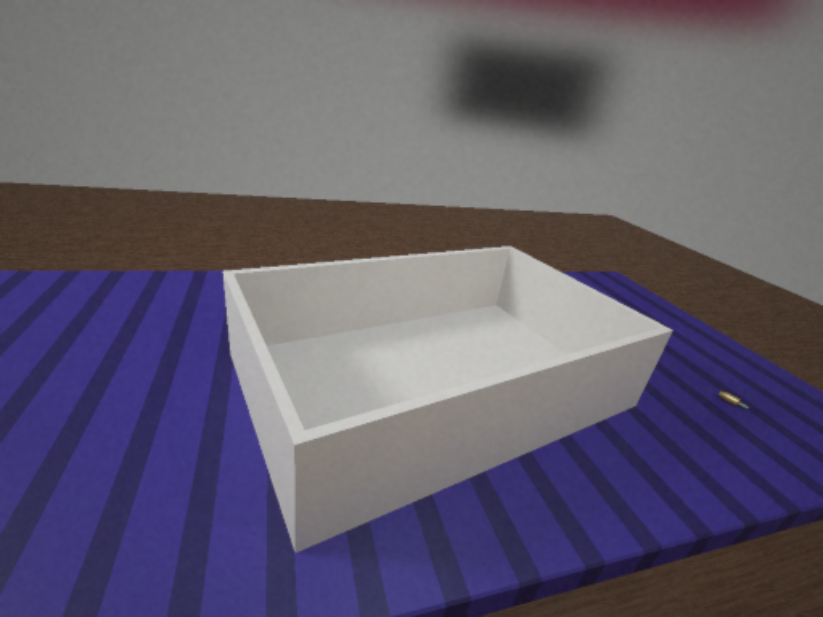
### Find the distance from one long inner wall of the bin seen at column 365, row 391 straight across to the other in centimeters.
24.0

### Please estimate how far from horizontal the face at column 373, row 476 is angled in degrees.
90

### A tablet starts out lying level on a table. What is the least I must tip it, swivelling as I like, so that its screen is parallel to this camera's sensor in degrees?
62

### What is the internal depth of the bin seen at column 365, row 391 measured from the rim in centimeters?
9.6

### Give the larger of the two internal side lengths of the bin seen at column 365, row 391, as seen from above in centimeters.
38.8

